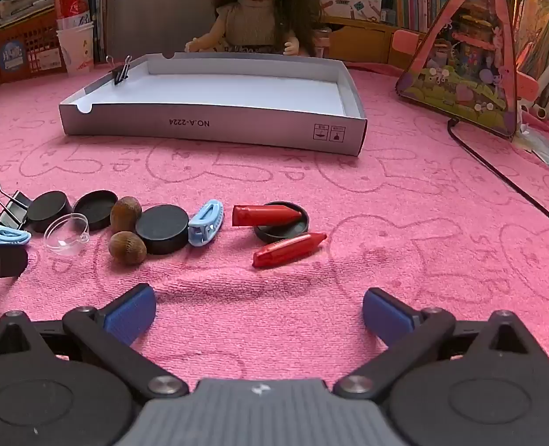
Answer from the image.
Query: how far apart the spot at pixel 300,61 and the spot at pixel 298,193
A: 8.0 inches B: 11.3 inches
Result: B
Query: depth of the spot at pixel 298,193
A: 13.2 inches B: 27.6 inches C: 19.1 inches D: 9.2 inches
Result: D
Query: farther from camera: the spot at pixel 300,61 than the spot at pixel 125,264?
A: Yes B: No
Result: A
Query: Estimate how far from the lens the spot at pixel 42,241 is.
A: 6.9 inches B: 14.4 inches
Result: A
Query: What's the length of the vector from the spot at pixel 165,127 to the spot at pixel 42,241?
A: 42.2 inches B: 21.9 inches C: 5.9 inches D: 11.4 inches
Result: C
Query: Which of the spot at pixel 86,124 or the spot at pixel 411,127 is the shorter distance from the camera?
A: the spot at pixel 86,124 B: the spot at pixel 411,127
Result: A
